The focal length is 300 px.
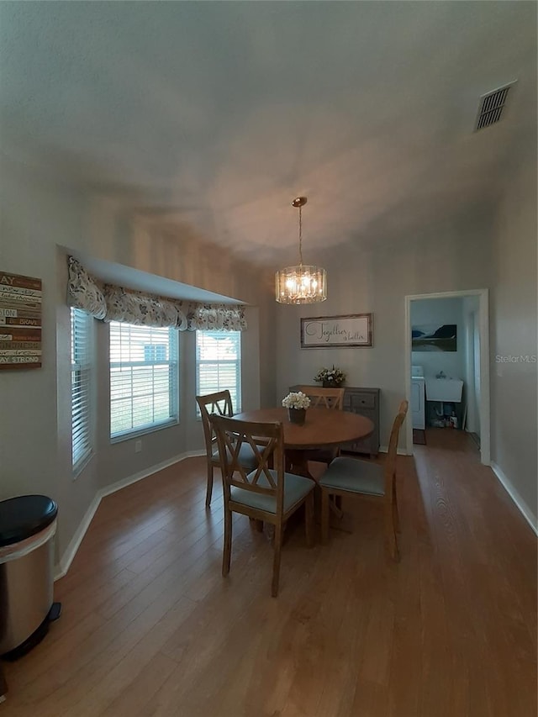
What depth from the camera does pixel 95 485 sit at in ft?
9.17

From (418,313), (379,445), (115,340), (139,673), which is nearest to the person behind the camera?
(139,673)

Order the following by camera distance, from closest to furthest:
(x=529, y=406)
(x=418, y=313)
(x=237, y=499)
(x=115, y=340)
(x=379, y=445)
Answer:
(x=237, y=499), (x=529, y=406), (x=115, y=340), (x=379, y=445), (x=418, y=313)

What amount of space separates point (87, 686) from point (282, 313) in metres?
4.18

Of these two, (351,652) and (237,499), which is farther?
(237,499)

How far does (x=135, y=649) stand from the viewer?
136cm

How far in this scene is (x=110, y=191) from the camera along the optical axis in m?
2.08

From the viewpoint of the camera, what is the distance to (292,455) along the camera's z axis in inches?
94.8

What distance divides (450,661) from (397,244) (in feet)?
13.0

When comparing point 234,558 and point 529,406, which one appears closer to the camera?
point 234,558

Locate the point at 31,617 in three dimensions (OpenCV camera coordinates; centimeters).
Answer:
(-110, 120, 138)

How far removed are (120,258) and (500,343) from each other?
3.72m

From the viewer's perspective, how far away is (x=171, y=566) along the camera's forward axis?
190 cm

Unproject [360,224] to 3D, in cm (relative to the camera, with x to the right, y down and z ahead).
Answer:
(100, -147, 325)

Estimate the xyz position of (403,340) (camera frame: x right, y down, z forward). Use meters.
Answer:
(1.79, -0.23, 3.94)

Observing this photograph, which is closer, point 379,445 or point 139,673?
point 139,673

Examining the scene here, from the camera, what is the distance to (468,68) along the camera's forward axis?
5.00ft

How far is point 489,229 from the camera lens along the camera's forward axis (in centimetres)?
344

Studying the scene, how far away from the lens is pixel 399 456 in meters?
3.86

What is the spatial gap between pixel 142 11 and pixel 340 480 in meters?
2.52

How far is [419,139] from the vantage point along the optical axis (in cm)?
200

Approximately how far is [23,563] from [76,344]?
5.52 feet

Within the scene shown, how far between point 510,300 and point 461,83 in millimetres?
1938
